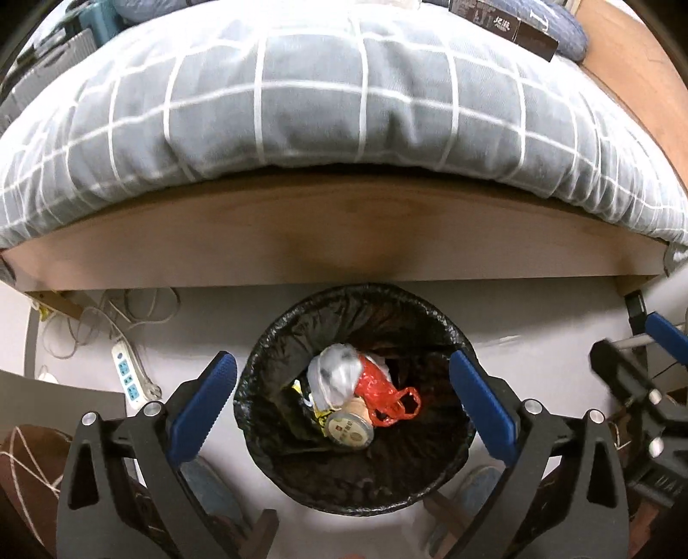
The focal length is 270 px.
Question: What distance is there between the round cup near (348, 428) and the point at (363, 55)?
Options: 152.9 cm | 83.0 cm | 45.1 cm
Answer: 45.1 cm

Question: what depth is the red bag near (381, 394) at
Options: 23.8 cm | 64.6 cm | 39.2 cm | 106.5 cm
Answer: 39.2 cm

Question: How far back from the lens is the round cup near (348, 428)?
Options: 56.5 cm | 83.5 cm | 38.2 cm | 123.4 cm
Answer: 38.2 cm

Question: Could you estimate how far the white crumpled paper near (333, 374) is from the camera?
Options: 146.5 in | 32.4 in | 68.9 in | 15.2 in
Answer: 15.2 in

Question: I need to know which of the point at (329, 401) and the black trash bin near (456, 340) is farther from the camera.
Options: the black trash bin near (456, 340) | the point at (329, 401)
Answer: the point at (329, 401)

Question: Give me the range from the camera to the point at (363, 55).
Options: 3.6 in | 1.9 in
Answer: 3.6 in

